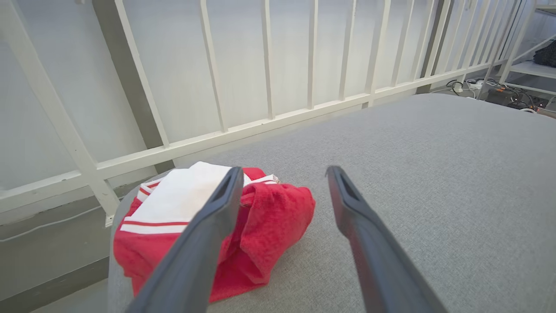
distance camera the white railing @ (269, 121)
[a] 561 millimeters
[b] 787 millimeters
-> [b]
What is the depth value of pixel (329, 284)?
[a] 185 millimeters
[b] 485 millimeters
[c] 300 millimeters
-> [a]
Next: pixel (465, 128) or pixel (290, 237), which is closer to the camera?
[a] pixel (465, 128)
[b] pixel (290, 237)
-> [b]
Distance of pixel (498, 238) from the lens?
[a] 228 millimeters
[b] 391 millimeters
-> [a]
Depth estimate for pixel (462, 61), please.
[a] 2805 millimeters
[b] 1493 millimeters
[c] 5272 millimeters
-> [b]
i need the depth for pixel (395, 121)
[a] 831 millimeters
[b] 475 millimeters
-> [b]
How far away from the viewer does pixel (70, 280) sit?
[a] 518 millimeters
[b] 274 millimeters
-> [a]
